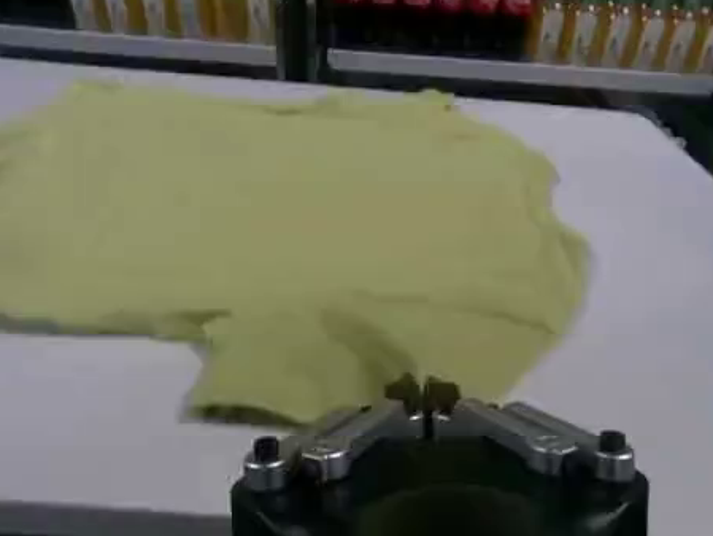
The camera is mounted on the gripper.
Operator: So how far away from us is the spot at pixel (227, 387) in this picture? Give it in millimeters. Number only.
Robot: 253
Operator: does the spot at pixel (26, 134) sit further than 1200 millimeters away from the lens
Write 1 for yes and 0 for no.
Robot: 0
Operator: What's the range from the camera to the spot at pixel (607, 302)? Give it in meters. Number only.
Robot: 0.323
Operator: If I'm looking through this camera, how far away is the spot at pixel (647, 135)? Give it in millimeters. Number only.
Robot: 608
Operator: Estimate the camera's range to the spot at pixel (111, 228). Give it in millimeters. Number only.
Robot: 379
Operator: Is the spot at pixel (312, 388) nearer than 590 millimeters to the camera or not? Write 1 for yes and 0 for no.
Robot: 1
